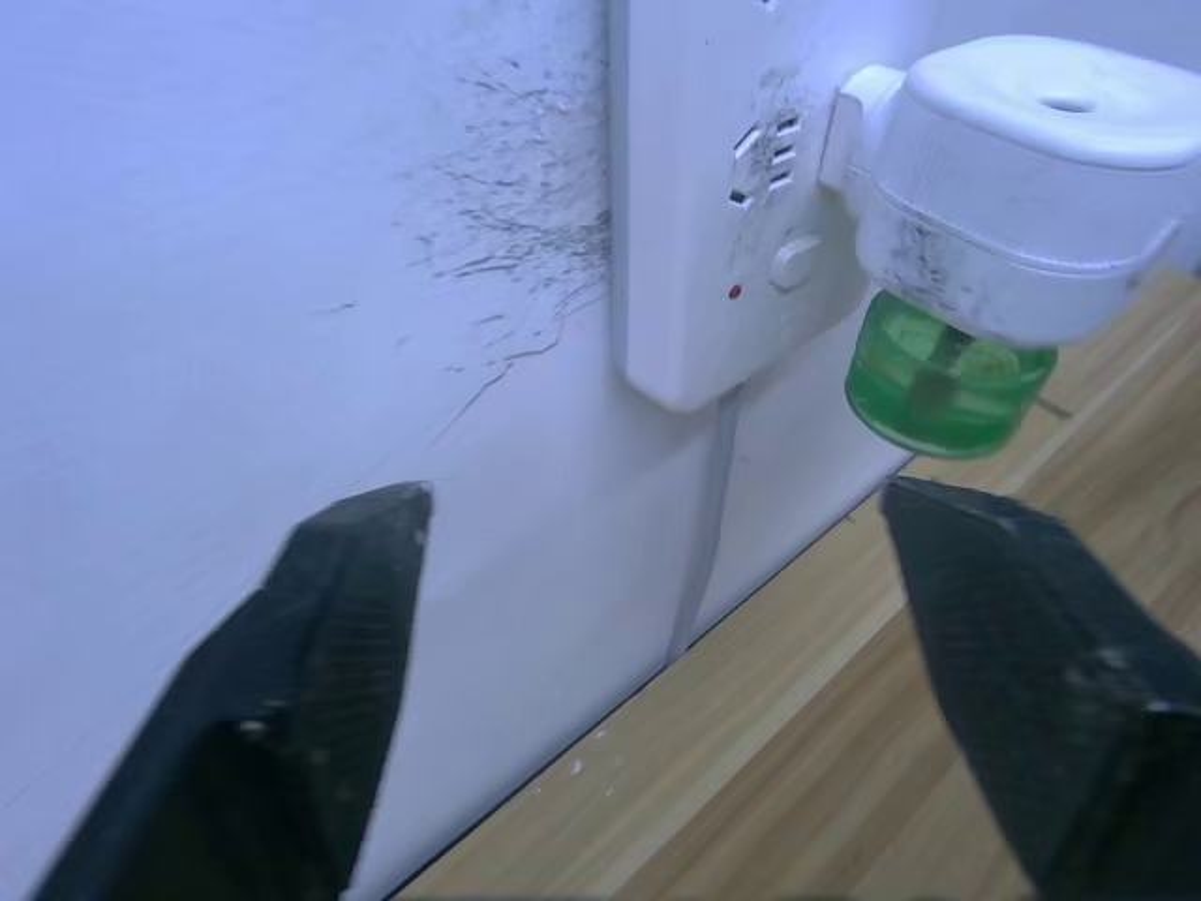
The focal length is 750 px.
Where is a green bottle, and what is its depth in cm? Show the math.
Pixel: (941, 393)
Edge pixels: (854, 356), (1024, 415)
Apparent size = sqrt((1024 - 854)^2 + (415 - 356)^2) = 180 px
Physical size: about 4.4 cm
Depth = focal length * physical size / apparent size = 750 * 4.4 / 180 = 18.3 cm
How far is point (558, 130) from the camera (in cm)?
15.0
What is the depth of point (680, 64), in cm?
13.3
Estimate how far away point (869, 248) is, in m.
0.153
